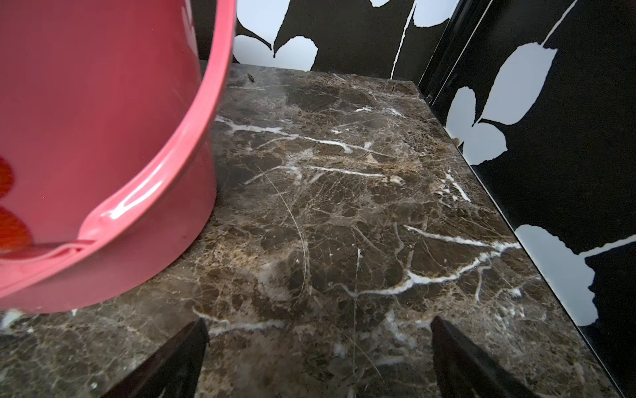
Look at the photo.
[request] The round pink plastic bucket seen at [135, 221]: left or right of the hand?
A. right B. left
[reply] B
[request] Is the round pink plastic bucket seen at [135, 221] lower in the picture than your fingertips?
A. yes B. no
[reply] B
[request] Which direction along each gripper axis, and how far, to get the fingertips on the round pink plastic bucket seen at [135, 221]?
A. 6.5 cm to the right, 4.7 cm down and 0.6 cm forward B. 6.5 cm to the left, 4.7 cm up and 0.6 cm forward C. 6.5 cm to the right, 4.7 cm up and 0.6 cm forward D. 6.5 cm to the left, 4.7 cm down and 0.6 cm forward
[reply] B
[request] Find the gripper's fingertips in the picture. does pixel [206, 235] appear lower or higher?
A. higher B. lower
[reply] A
